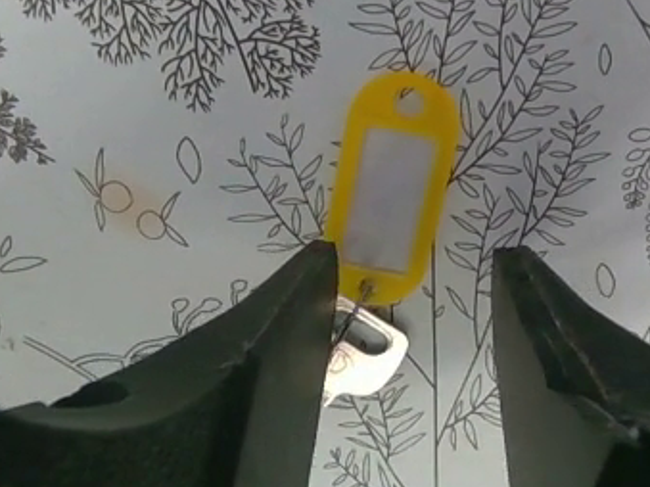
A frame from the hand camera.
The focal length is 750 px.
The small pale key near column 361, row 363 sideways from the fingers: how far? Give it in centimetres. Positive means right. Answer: -1.1
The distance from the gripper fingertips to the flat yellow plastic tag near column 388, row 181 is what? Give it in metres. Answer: 0.017
